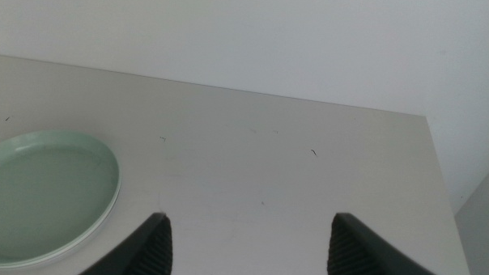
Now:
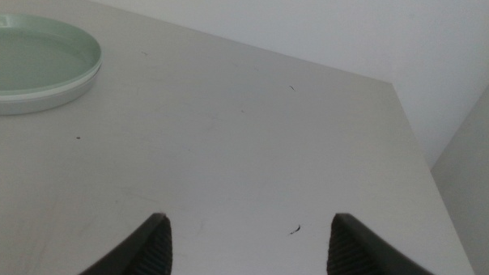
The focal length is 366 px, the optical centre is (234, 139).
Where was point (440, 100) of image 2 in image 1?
[480, 126]
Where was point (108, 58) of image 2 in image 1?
[128, 159]
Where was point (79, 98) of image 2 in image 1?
[105, 228]
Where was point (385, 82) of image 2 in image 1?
[417, 117]
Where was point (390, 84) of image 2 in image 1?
[423, 118]
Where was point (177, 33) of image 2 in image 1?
[192, 99]
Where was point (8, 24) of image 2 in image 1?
[30, 143]
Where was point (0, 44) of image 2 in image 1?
[26, 169]
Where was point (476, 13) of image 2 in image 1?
out of view
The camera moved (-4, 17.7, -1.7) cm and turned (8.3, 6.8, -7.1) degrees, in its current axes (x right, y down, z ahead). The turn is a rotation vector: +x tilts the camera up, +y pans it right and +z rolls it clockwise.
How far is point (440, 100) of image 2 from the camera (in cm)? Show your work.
In image 1: (480, 126)
Lens distortion: small
Corrected for the turn = (480, 126) rotated by (-8.3, -6.8, 7.1) degrees = (420, 204)
Shift in y = 204 − 100 = 104 px
Pixels from centre = 204 − 139 = 65 px
Depth = (focal length × move down − pixels from centre × move ahead) / shift = (366 × 17.7 − 65 × (-1.7)) / 104 = (6478.2 − (-110.5)) / 104 = 6588.7 / 104 = 63.4 cm
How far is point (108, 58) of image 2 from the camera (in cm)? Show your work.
In image 1: (128, 159)
Lens distortion: small
Corrected for the turn = (128, 159) rotated by (-8.3, -6.8, 7.1) degrees = (72, 198)
Shift in y = 198 − 58 = 140 px
Pixels from centre = 198 − 139 = 59 px
Depth = (focal length × move down − pixels from centre × move ahead) / shift = (366 × 17.7 − 59 × (-1.7)) / 140 = (6478.2 − (-100.3)) / 140 = 6578.5 / 140 = 47.0 cm
